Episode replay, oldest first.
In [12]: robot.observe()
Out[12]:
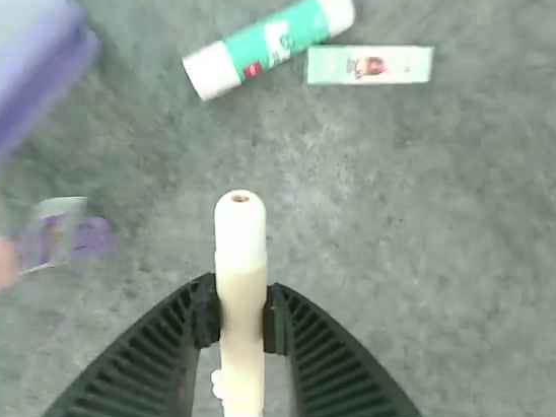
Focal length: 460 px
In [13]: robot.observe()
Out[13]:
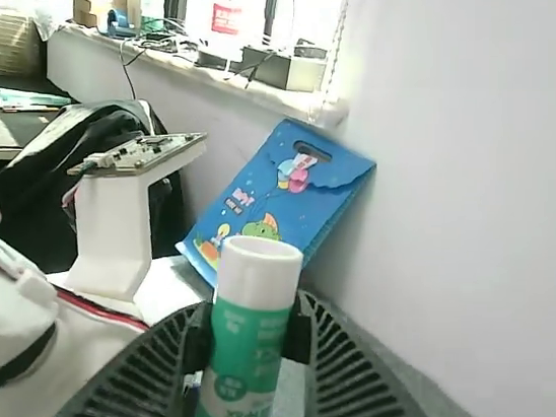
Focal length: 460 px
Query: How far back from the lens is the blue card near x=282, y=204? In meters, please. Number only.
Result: 0.679
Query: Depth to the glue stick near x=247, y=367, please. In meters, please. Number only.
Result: 0.117
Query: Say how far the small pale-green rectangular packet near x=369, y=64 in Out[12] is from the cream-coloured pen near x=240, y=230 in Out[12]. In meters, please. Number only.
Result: 0.137
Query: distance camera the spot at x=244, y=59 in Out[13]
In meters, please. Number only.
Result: 0.817
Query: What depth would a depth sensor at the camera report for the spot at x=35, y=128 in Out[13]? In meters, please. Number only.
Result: 1.207
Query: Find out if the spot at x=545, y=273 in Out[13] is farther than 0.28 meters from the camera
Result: Yes.
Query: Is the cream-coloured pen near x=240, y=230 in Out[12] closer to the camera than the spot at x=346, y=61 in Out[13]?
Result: Yes.
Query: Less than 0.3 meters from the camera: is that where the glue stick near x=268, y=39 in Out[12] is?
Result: Yes.
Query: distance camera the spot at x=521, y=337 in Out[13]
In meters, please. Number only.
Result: 0.487
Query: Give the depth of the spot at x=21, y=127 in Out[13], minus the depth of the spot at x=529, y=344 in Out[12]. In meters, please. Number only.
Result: 0.926
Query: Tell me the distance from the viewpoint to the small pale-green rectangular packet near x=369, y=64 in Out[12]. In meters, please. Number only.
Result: 0.218
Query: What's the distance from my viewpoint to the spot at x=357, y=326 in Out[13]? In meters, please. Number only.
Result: 0.625
